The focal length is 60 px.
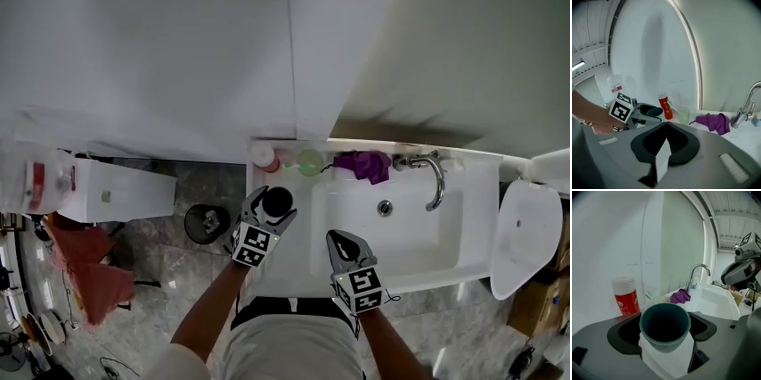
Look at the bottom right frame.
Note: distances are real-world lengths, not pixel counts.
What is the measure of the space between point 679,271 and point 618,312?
2.166ft

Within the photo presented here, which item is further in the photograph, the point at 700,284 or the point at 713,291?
the point at 700,284

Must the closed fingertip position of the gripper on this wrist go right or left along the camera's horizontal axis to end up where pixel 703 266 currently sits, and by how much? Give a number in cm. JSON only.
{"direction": "right", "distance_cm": 25.0}

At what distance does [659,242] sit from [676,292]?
31.6 cm

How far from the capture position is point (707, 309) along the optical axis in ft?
1.522

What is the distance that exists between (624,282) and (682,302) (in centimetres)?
33.8

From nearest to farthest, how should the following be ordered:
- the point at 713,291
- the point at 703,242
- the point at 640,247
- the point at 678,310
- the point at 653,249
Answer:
the point at 678,310 < the point at 640,247 < the point at 653,249 < the point at 713,291 < the point at 703,242

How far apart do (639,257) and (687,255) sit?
0.689 m

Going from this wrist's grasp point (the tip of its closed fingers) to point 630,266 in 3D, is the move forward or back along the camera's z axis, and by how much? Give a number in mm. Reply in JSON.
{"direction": "forward", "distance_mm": 84}

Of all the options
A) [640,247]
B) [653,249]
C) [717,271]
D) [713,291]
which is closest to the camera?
[640,247]

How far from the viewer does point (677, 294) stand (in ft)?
1.204

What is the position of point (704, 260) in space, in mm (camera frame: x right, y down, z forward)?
(1067, -717, 1317)

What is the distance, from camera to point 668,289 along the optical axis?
587mm

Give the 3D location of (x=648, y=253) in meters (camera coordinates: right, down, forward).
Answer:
(-0.082, -0.144, 0.224)

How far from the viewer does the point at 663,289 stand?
0.536 metres

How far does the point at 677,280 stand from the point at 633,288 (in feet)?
1.902

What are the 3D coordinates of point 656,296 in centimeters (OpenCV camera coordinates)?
(-4.7, 5.4, 26.1)

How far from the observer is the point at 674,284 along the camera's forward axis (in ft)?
2.118

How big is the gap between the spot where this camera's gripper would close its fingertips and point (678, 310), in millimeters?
24

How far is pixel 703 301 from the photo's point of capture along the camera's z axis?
22.31 inches

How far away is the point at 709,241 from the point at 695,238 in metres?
0.884

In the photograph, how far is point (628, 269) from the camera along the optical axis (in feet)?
0.632

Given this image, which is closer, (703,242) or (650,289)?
(650,289)

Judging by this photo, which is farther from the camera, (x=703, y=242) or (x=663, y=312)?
(x=703, y=242)

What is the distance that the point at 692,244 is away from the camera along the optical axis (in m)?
0.710

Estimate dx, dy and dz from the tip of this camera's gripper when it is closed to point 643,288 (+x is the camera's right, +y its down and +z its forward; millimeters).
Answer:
(-123, -38, 150)

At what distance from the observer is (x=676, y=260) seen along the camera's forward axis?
0.552 metres
